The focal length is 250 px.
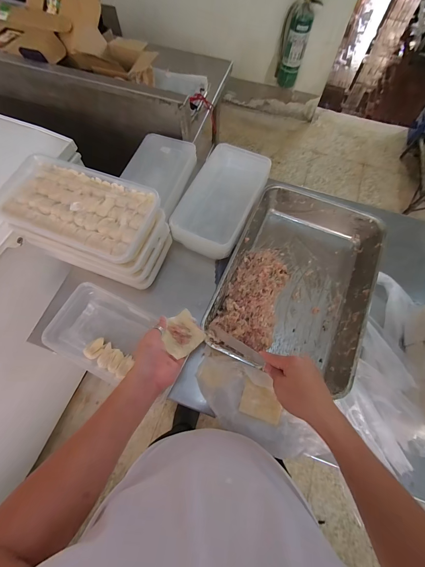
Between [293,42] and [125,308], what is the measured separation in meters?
2.280

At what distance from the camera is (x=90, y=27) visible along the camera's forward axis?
0.933m

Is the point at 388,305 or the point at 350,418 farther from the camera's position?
the point at 388,305

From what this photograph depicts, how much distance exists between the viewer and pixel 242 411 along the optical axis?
1.833ft

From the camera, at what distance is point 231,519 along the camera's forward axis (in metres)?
0.256

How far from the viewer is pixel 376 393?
21.63 inches

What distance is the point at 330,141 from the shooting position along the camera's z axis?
7.320 feet

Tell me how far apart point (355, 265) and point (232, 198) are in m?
0.396

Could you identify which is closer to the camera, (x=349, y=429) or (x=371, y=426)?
(x=349, y=429)

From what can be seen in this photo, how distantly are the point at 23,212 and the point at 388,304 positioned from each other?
0.861 meters

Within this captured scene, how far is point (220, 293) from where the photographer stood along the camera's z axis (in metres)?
0.595

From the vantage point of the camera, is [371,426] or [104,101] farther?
[104,101]

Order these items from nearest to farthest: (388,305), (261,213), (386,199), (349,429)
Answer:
(349,429) < (388,305) < (261,213) < (386,199)

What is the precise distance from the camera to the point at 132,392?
0.396m

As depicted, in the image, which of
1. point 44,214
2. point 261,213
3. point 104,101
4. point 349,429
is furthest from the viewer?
point 104,101

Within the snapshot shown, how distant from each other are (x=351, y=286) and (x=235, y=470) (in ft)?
1.737

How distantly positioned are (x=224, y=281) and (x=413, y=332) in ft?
1.559

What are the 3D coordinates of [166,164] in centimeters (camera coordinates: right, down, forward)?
(-14.9, -38.2, 79.3)

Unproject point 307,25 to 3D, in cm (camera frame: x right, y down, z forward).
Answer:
(64.4, -176.0, 168.2)

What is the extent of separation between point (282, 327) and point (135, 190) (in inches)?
18.79

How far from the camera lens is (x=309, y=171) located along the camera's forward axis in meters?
2.113

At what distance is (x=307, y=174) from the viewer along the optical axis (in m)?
2.105

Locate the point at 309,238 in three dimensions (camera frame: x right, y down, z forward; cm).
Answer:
(28.5, -13.2, 72.3)
